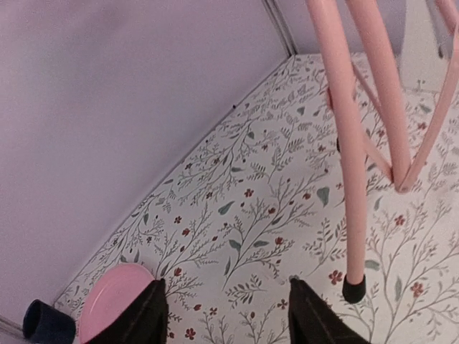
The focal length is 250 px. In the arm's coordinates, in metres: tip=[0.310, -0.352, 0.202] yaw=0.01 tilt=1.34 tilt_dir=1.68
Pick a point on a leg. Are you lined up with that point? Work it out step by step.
Leg: at (324, 12)
Spot straight below the gripper: (302, 343)
Gap right in the picture ≈ 0.079 m
Gap up in the picture ≈ 0.072 m
Picture right, in the arm's axes = (cos(yaw), sin(yaw)) = (cos(0.01), sin(0.01)) = (1.000, 0.010)
Picture up, in the arm's axes = (-sin(yaw), cos(yaw)) = (-0.010, 1.000)
Move = gap right × picture right + gap up × picture up = 0.079 × (1.000, 0.010) + 0.072 × (-0.010, 1.000) = (0.078, 0.073) m
Goal = tip + move = (0.310, -0.352) + (0.078, 0.073) = (0.388, -0.279) m
Distance to move = √(0.078² + 0.073²) = 0.107 m
Lined up (within 0.02 m)? 0.107 ≥ 0.02, so no
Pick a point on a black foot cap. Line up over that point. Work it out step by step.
Black foot cap: at (354, 293)
Spot straight below the gripper: (302, 343)
Gap right in the picture ≈ 0.058 m
Gap up in the picture ≈ 0.016 m
Picture right, in the arm's axes = (cos(yaw), sin(yaw)) = (cos(0.01), sin(0.01)) = (1.000, 0.010)
Picture up, in the arm's axes = (-sin(yaw), cos(yaw)) = (-0.010, 1.000)
Move = gap right × picture right + gap up × picture up = 0.058 × (1.000, 0.010) + 0.016 × (-0.010, 1.000) = (0.058, 0.017) m
Goal = tip + move = (0.310, -0.352) + (0.058, 0.017) = (0.368, -0.335) m
Distance to move = √(0.058² + 0.017²) = 0.060 m
Already lined up (within 0.02 m)? 0.060 ≥ 0.02, so no
